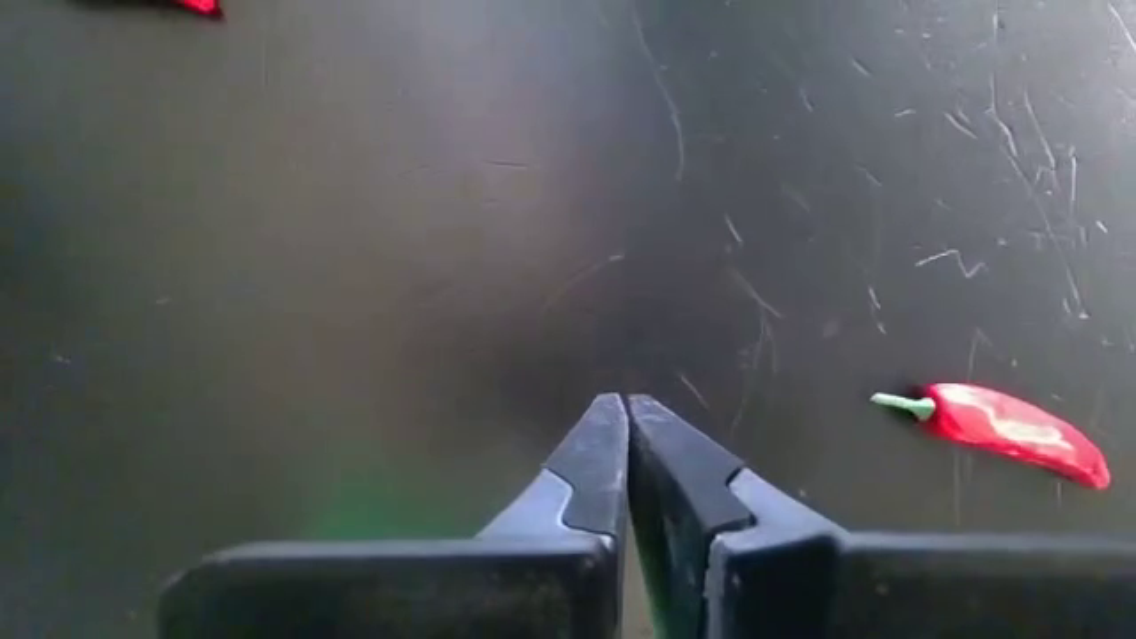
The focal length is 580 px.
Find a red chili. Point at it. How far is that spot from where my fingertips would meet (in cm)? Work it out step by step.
Where the fingertips would meet: at (635, 418), depth ≈ 10.9 cm
Red chili: at (1003, 428), depth ≈ 14.2 cm
Forward = object depth - fingertip depth = 14.2 - 10.9 = 3.3 cm
Right of the fingertips ≈ 9.5 cm
Down from the fingertips ≈ 0.8 cm
Distance = sqrt(forward^2 + right^2 + down^2) = sqrt(3.3^2 + 9.5^2 + 0.8^2) = 10.1 cm
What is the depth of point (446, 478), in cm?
15.5
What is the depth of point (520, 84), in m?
0.154
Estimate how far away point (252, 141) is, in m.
0.155
